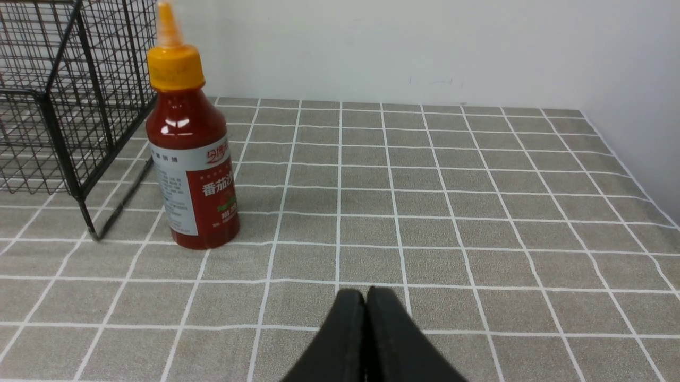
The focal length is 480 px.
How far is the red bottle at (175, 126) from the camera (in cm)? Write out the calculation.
Real size ≈ 5.1 cm
Endpoints: (147, 133), (223, 115)
Apparent size = sqrt((223 - 147)^2 + (133 - 115)^2) = 78 px
Distance = focal length * real size / apparent size = 480 * 5.1 / 78 = 31.4 cm
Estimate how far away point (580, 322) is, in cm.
34.2
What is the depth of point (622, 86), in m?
0.609
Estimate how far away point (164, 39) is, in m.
0.304
